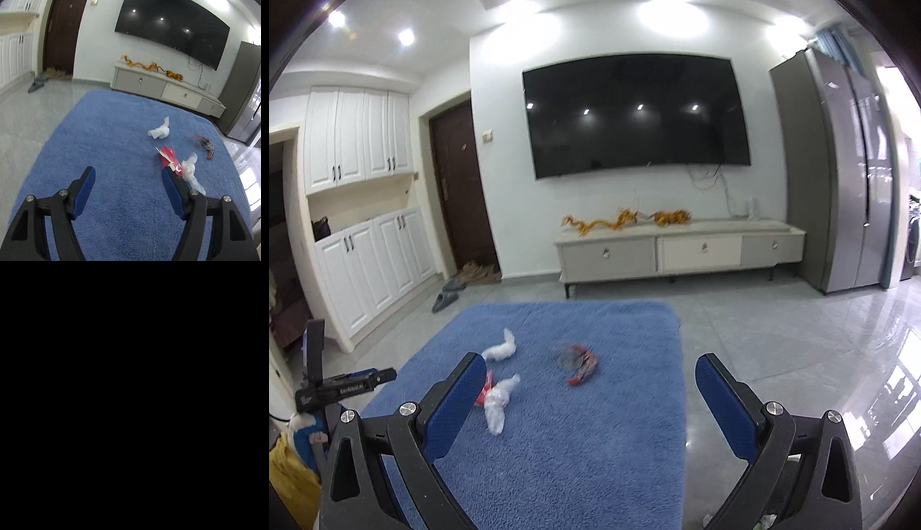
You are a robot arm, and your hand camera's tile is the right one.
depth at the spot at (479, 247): 258 centimetres
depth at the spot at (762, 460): 4 centimetres
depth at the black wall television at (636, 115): 136 centimetres
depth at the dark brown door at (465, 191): 236 centimetres
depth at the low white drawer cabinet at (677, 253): 150 centimetres
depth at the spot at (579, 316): 54 centimetres
